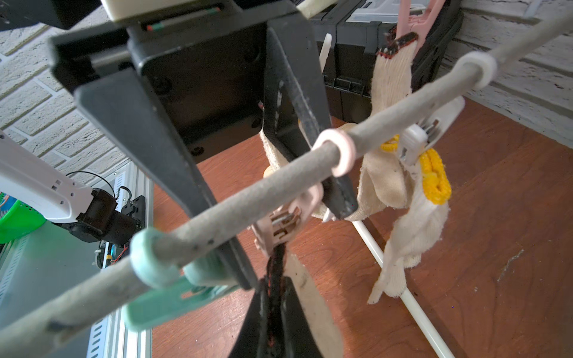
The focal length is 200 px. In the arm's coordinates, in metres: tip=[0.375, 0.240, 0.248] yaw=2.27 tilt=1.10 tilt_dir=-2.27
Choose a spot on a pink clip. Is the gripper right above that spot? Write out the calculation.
Pink clip: at (339, 137)
Going straight down, the gripper lands at: (277, 290)
Gap right in the picture ≈ 0.037 m
Gap up in the picture ≈ 0.037 m
Picture right, in the arm's axes = (cos(yaw), sin(yaw)) = (cos(2.27), sin(2.27)) = (-0.644, 0.765)
Picture up, in the arm's axes = (-sin(yaw), cos(yaw)) = (-0.765, -0.644)
Move = gap right * picture right + gap up * picture up = 0.037 * (-0.644, 0.765) + 0.037 * (-0.765, -0.644) = (-0.052, 0.004) m
Target = tip + move = (0.375, 0.240) + (-0.052, 0.004) = (0.323, 0.244) m
Length of the move = sqrt((-0.052)^2 + 0.004^2) = 0.052 m
Lined up (within 0.02 m)? 0.052 >= 0.02, so no
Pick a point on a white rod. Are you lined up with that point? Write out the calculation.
White rod: at (438, 345)
Going straight down, the gripper lands at: (277, 290)
Gap right in the picture ≈ 0.113 m
Gap up in the picture ≈ -0.029 m
Picture right, in the arm's axes = (cos(yaw), sin(yaw)) = (cos(2.27), sin(2.27)) = (-0.644, 0.765)
Picture up, in the arm's axes = (-sin(yaw), cos(yaw)) = (-0.765, -0.644)
Move = gap right * picture right + gap up * picture up = 0.113 * (-0.644, 0.765) + (-0.029) * (-0.765, -0.644) = (-0.051, 0.105) m
Target = tip + move = (0.375, 0.240) + (-0.051, 0.105) = (0.324, 0.345) m
Length of the move = sqrt((-0.051)^2 + 0.105^2) = 0.117 m
Lined up (within 0.02 m)? 0.117 >= 0.02, so no
